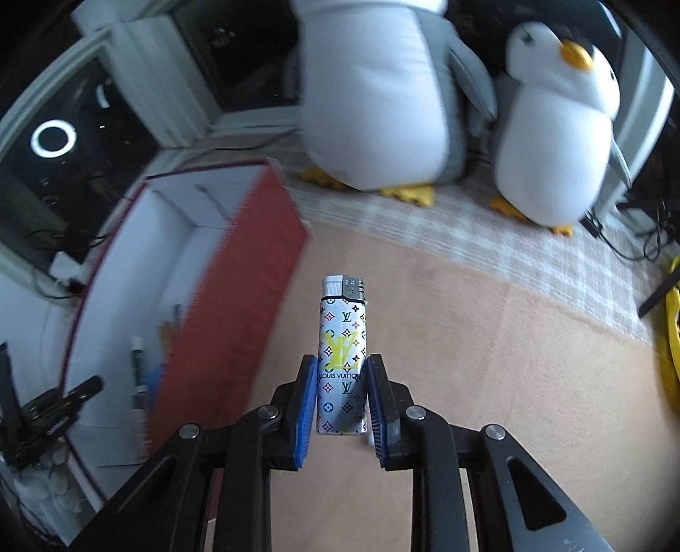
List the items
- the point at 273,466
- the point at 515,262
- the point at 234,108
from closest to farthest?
the point at 273,466, the point at 515,262, the point at 234,108

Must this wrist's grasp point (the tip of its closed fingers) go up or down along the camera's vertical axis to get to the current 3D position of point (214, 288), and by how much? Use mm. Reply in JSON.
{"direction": "up", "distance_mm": 40}

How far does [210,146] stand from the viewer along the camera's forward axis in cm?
40.2

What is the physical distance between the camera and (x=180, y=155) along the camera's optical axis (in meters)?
0.421

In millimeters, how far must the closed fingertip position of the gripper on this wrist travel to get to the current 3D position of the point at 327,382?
20

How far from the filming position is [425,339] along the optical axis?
0.198 meters

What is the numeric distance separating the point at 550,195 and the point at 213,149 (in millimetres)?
514

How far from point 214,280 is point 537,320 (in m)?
0.252

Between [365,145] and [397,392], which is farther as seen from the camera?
[365,145]

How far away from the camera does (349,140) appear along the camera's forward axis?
0.204 m

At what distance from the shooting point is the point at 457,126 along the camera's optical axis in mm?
183

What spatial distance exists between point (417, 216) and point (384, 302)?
9.8 cm

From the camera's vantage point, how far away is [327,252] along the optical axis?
0.811 feet

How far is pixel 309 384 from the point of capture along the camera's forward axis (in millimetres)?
97

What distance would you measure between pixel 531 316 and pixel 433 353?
0.319 ft

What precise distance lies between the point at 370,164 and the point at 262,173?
0.107 m

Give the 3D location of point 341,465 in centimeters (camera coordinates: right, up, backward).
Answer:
(0.1, -13.1, -17.2)

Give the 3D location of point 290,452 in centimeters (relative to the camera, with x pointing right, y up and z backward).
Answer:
(-1.4, -4.5, -6.5)

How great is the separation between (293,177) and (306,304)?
175mm

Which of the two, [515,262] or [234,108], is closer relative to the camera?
[515,262]

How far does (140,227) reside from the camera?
230 millimetres

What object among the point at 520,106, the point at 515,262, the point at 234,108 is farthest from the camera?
the point at 234,108

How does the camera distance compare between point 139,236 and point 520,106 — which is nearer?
point 520,106

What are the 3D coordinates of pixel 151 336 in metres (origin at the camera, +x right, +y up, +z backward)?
(-0.225, -0.049, -0.252)

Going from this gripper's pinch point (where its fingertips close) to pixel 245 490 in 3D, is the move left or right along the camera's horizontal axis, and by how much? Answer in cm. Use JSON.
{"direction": "left", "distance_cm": 2.3}

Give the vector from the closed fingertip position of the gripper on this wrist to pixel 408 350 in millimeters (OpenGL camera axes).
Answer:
(52, -7, -68)

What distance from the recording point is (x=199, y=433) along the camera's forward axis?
0.065 metres
